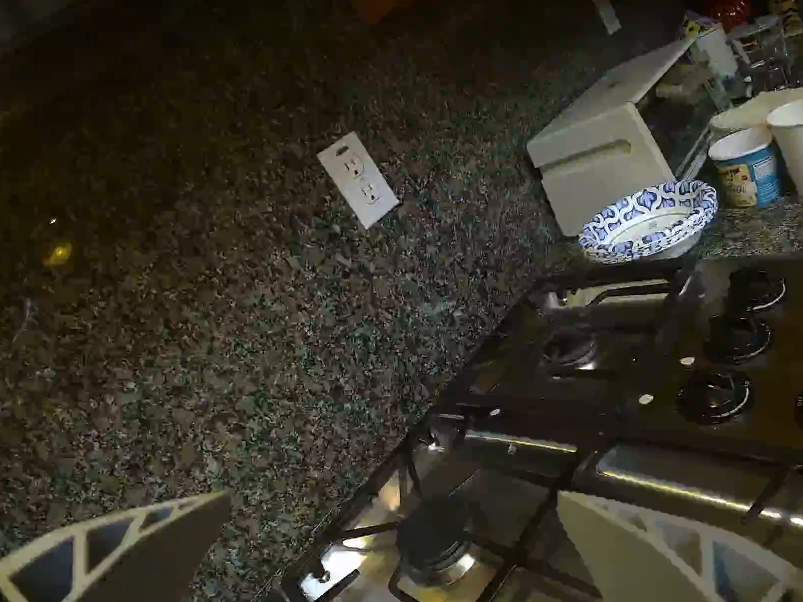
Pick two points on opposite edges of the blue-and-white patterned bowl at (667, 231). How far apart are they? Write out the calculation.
True size ≈ 17.9 cm
Opposite edges: (582, 230), (715, 213)
Apparent size = √((715 − 582)² + (230 − 213)²) = 134 px
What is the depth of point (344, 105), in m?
0.609
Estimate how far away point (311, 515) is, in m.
0.607
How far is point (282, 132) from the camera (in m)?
0.564
